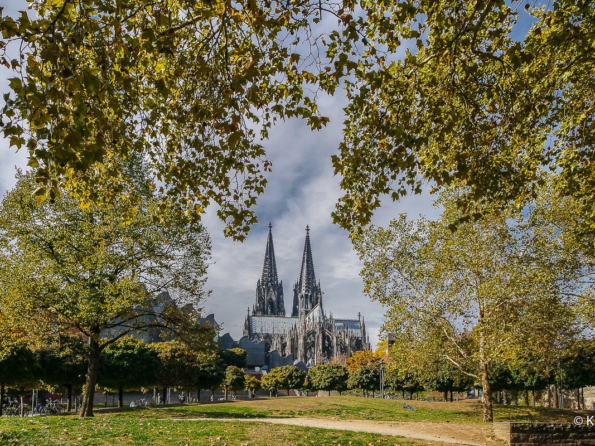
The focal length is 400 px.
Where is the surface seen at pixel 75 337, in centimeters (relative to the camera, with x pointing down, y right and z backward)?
(571, -1115, -1966)

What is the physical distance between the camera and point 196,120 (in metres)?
6.07

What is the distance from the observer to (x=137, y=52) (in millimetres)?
5703

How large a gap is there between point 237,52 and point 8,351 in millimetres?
22298

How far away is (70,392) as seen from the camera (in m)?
28.8

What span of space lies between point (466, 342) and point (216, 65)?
69.0 ft

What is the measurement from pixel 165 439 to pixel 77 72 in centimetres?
870

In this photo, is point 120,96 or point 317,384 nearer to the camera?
point 120,96

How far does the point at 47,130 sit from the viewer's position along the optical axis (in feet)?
14.1

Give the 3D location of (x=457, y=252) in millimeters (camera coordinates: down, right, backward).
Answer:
(1482, 8100, -20547)

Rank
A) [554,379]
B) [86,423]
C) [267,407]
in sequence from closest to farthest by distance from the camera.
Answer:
[86,423] → [267,407] → [554,379]

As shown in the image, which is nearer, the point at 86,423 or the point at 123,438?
the point at 123,438

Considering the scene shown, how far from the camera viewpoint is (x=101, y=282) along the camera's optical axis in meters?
15.3

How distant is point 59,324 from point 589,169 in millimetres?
18606

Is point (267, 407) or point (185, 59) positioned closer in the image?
point (185, 59)

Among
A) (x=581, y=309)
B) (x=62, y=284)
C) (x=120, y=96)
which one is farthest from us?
(x=581, y=309)

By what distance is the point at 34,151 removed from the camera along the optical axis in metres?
4.29

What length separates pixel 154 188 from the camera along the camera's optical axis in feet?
39.3

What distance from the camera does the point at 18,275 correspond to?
48.6 ft

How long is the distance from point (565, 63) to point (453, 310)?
15295 mm

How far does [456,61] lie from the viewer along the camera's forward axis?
751 cm

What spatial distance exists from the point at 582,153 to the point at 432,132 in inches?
144

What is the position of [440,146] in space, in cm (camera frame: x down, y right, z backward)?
(-158, 294, -833)
